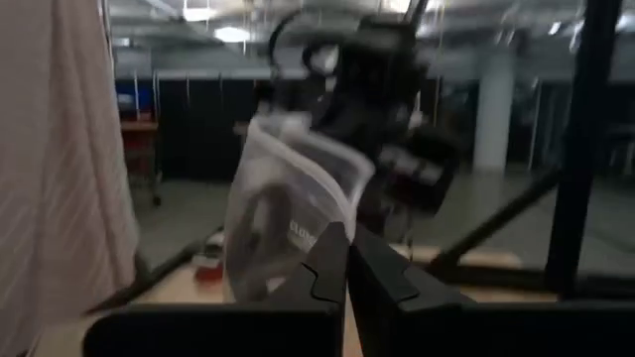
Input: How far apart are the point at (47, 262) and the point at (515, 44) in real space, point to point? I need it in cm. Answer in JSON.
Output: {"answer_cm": 535.0}
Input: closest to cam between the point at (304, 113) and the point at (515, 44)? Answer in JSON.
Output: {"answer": "point at (304, 113)"}
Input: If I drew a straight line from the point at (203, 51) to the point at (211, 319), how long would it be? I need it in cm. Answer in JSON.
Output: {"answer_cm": 542.0}
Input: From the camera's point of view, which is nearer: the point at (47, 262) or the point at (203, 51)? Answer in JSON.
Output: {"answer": "point at (47, 262)"}
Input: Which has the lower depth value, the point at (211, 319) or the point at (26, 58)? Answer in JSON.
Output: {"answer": "point at (211, 319)"}
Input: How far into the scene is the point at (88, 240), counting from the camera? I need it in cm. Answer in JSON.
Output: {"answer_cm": 111.8}
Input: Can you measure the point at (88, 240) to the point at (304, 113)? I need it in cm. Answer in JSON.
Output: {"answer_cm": 120.8}
